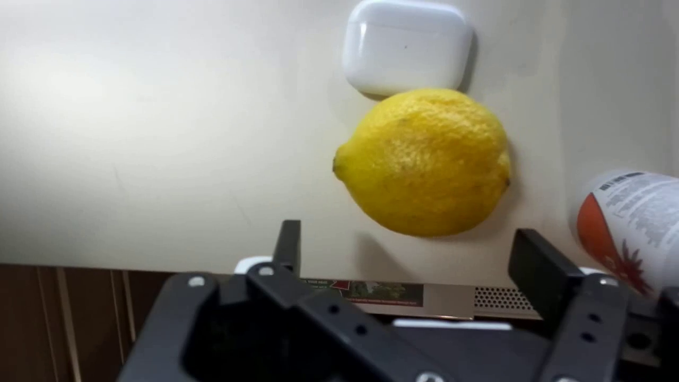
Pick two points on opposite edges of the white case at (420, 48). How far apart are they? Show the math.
Actual span ≈ 6.2 cm
Edges: (343, 48), (472, 48)
Span in the image = 472 - 343 = 129 px
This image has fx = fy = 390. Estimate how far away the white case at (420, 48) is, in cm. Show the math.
Depth = focal length · actual span / span in the image = 390 · 6.2 / 129 = 18.7 cm
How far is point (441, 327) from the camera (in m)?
0.097
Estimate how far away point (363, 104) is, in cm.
20.8
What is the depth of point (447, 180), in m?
0.153
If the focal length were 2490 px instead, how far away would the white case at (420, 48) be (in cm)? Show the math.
Depth = focal length · actual span / span in the image = 2490 · 6.2 / 129 = 119.7 cm
